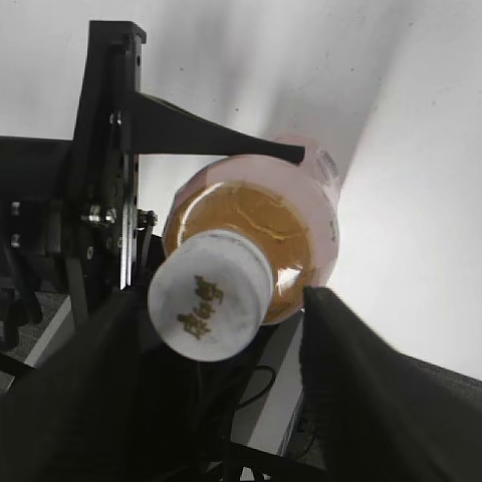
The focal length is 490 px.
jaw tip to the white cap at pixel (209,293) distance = 0.009 metres
